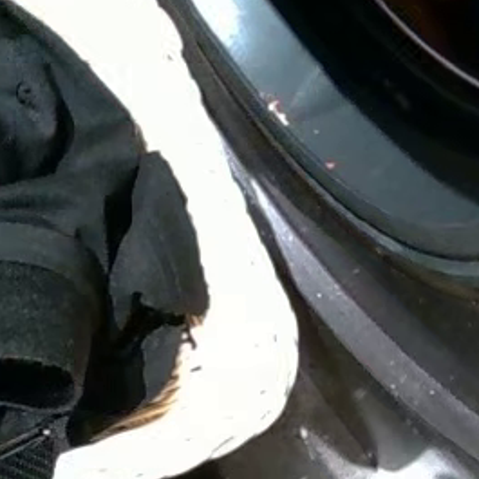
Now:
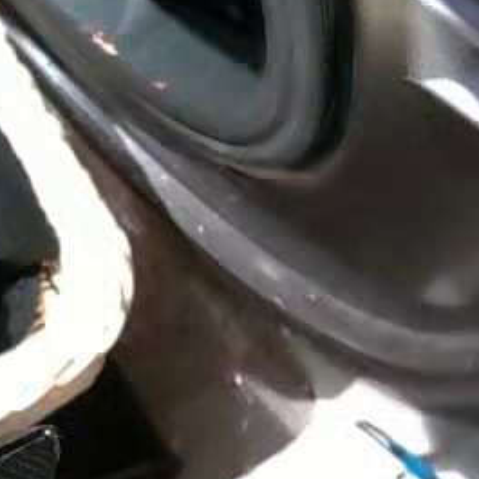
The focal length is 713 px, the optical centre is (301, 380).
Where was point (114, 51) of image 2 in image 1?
[285, 121]
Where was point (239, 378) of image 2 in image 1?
[304, 431]
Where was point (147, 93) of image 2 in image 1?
[312, 167]
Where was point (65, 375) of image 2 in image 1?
[221, 449]
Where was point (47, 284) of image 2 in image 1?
[185, 336]
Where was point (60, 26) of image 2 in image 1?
[239, 89]
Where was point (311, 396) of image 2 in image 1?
[373, 464]
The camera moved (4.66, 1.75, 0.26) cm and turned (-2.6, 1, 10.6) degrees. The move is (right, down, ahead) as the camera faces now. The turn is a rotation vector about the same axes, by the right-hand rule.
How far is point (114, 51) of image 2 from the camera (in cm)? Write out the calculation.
Match in image 1: (285, 121)
Lens distortion: small
Without the rotation = (285, 121) rotated by (2.6, -1, -10.6) degrees = (221, 92)
Parallax in x = 221 - 114 = 107 px
Pixels from centre = 221 - 301 = -80 px
Depth = (focal length · move right - pixels from centre · move ahead) / parallax = (713 · 4.66 - (-80) · 0.26) / 107 = (3322.58 - (-20.8)) / 107 = 3343.38 / 107 = 31.2 cm
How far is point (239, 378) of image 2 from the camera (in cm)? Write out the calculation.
Match in image 1: (304, 431)
Lens distortion: small
Without the rotation = (304, 431) rotated by (2.6, -1, -10.6) degrees = (298, 398)
Parallax in x = 298 - 239 = 59 px
Pixels from centre = 298 - 301 = -3 px
Depth = (focal length · move right - pixels from centre · move ahead) / parallax = (713 · 4.66 - (-3) · 0.26) / 59 = (3322.58 - (-0.78)) / 59 = 3323.36 / 59 = 56.3 cm
